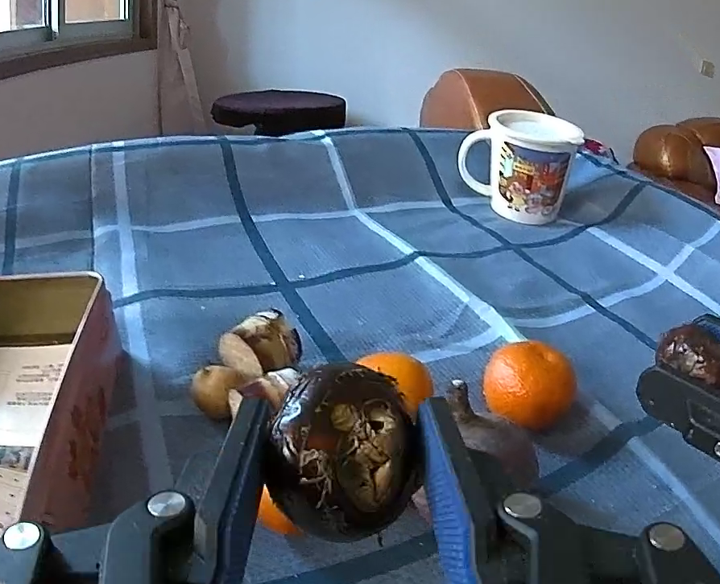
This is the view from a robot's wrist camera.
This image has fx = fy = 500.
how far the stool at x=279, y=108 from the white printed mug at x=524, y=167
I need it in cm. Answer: 175.7
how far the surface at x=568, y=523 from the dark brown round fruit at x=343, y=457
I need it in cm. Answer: 4.8
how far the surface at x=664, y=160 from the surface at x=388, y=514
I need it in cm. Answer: 256.0
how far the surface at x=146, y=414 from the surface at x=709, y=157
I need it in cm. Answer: 258.5
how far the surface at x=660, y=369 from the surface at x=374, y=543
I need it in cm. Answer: 11.8
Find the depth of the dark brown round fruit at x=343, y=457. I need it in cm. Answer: 10.0
